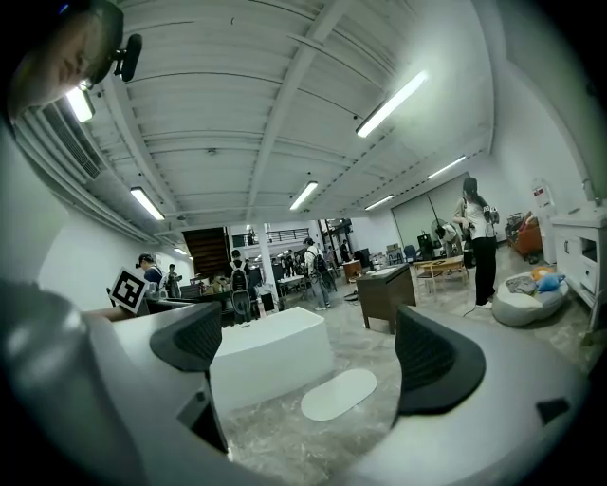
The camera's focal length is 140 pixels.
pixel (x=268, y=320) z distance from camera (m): 1.53
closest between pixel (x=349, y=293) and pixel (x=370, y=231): pixel (x=349, y=293)
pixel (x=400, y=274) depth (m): 1.71
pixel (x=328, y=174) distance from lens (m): 2.96
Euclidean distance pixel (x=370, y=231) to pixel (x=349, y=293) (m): 2.52
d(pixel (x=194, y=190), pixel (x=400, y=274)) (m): 3.74
